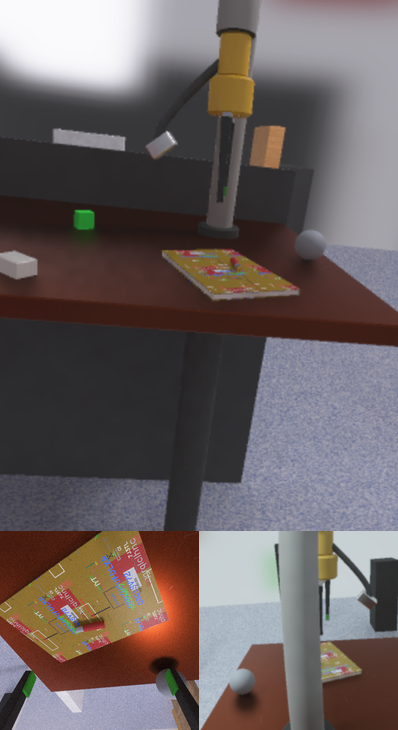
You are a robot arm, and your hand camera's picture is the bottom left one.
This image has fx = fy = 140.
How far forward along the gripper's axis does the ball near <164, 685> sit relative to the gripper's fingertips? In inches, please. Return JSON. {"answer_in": 3}
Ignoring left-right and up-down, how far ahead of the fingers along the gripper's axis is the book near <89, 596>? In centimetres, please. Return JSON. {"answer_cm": 10}
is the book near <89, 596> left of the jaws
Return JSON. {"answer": true}
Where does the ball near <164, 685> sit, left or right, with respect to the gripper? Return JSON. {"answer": "right"}
